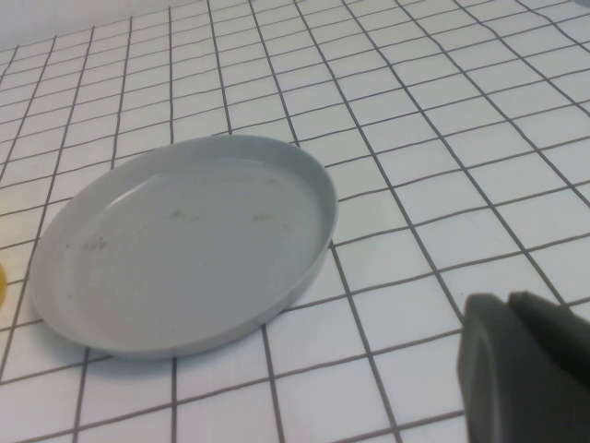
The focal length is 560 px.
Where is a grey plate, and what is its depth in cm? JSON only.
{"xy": [189, 245], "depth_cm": 35.6}
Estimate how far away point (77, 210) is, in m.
0.384
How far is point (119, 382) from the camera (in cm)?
29.0
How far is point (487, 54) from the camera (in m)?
0.469
